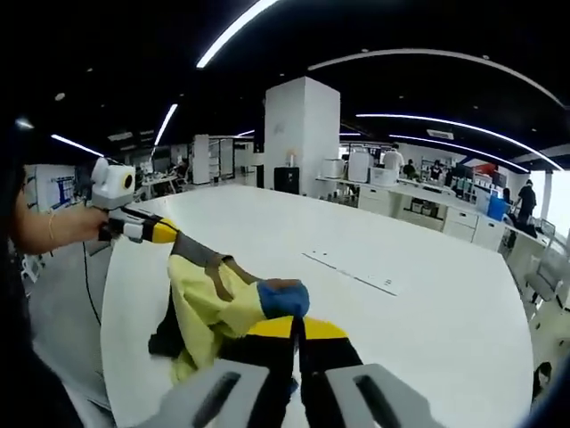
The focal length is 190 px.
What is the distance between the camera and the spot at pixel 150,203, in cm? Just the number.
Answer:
121.9
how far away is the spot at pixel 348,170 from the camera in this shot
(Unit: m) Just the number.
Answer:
2.388
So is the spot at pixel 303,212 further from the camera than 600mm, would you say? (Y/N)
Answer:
Y
